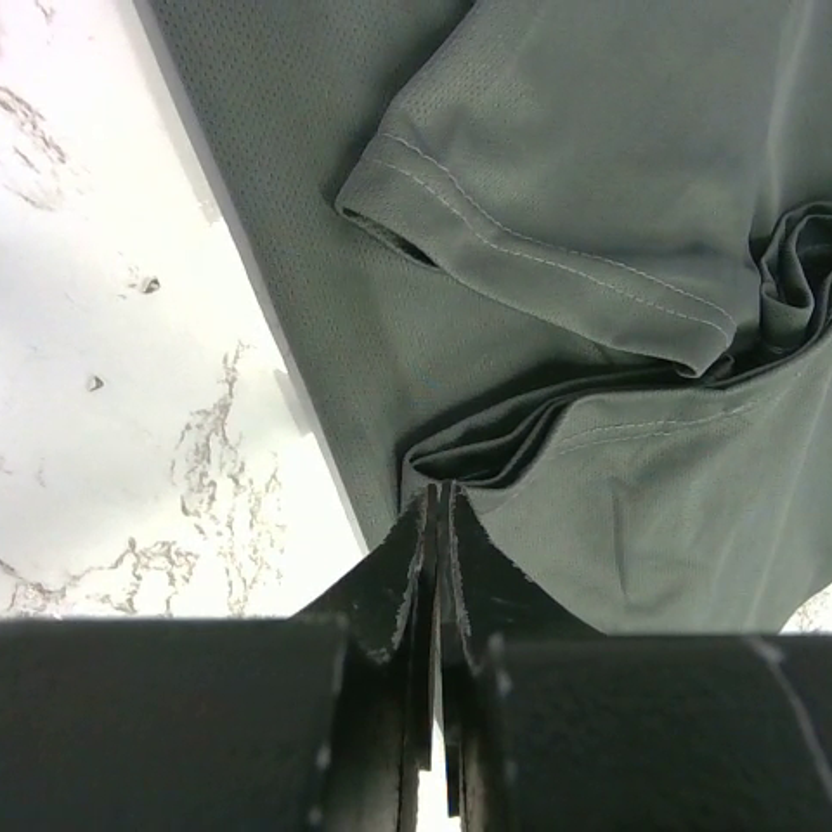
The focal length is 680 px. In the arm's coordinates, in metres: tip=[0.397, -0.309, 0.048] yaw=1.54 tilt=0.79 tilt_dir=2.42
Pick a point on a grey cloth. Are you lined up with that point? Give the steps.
Grey cloth: at (576, 276)
Spot straight below the gripper: (371, 461)
Gap right in the picture ≈ 0.047 m
Gap up in the picture ≈ 0.046 m
Picture right, in the arm's axes = (cos(yaw), sin(yaw)) = (cos(1.54), sin(1.54)) = (0.031, 1.000)
Picture up, in the arm's axes = (-sin(yaw), cos(yaw)) = (-1.000, 0.031)
Move = gap right * picture right + gap up * picture up = 0.047 * (0.031, 1.000) + 0.046 * (-1.000, 0.031) = (-0.045, 0.048) m
New position = tip + move = (0.397, -0.309) + (-0.045, 0.048) = (0.352, -0.261) m
Length of the move = sqrt((-0.045)^2 + 0.048^2) = 0.066 m
Lined up (within 0.02 m)? 0.066 >= 0.02, so no
